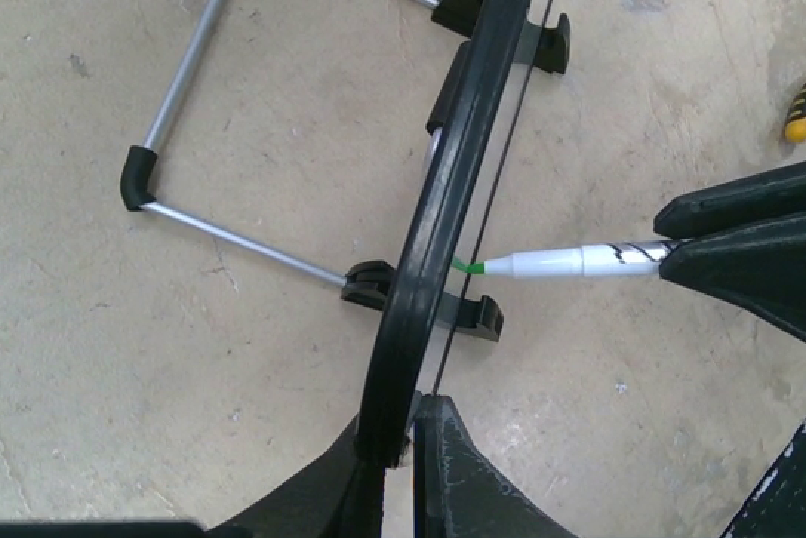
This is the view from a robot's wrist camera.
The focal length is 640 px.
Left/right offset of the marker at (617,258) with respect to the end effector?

Just about 5.8 centimeters right.

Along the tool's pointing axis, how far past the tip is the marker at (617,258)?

Something like 5.1 centimeters.

